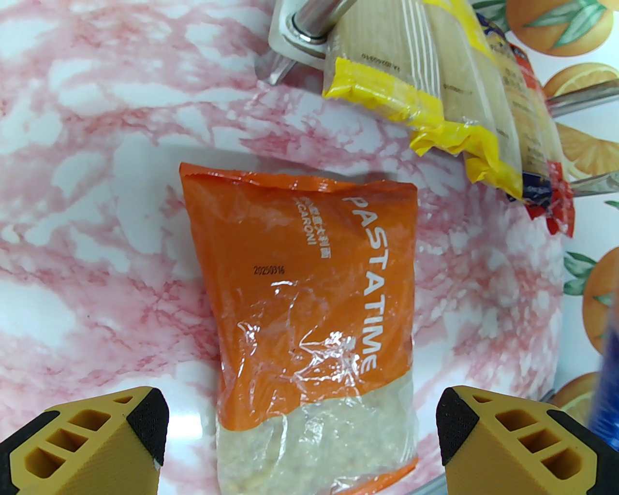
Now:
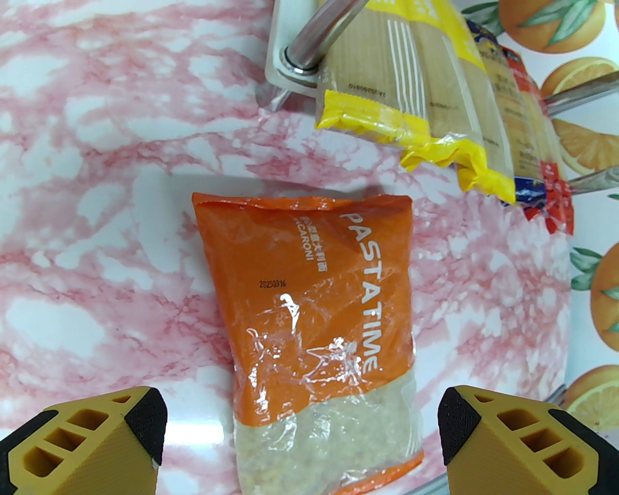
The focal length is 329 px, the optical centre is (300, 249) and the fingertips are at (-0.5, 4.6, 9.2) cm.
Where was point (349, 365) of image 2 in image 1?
[345, 364]
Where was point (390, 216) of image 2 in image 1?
[396, 202]
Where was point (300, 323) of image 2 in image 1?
[295, 315]
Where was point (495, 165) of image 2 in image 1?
[505, 157]
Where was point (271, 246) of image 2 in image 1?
[268, 227]
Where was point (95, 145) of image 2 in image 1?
[77, 110]
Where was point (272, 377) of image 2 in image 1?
[262, 375]
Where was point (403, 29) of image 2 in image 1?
[418, 8]
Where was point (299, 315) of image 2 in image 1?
[295, 307]
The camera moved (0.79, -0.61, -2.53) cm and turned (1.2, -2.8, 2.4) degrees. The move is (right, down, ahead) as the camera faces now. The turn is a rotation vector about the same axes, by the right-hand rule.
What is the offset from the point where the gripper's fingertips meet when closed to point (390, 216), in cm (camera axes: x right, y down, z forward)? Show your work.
In image 1: (396, 202)
Lens distortion: small
Without the rotation = (396, 202) rotated by (-1.2, 2.8, -2.4) degrees = (411, 204)
Disparity in x = 411 − 390 = 21 px
Pixels from centre = 411 − 300 = 111 px
Depth = (focal length × move right − pixels from centre × move ahead) / disparity = (329 × 0.79 − 111 × (-2.53)) / 21 = (259.91 − (-280.83)) / 21 = 540.74 / 21 = 25.7 cm
Right of the camera ≈ 7.3 cm
Down from the camera ≈ -2.7 cm
Offset = (right, down, depth) − fingertips = (7.3, -2.7, 25.7) − (-0.5, 4.6, 9.2) = (7.8, -7.3, 16.5) cm
Between the fingers? no
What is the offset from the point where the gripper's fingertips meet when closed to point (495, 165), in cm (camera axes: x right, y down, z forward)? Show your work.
In image 1: (505, 157)
Lens distortion: too large to triangulate
Depth by eye ≈ 24.7 cm
Right of the camera ≈ 17.6 cm
Down from the camera ≈ -7.6 cm
Offset = (right, down, depth) − fingertips = (17.6, -7.6, 24.7) − (-0.5, 4.6, 9.2) = (18.1, -12.2, 15.5) cm
Between the fingers? no
